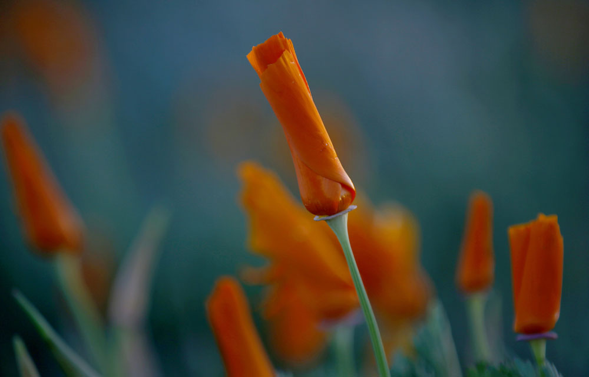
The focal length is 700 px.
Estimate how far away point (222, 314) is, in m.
0.13
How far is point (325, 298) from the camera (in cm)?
16.3
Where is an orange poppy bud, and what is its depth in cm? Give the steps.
Position in the image: (302, 128)
Endpoints: (267, 41), (336, 213)
Size in pixels = sqrt((336 - 267)^2 + (213 - 41)^2) = 185 px
True size ≈ 3.1 cm
Depth = focal length * true size / size in pixels = 700 * 3.1 / 185 = 11.7 cm
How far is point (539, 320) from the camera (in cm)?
12.0
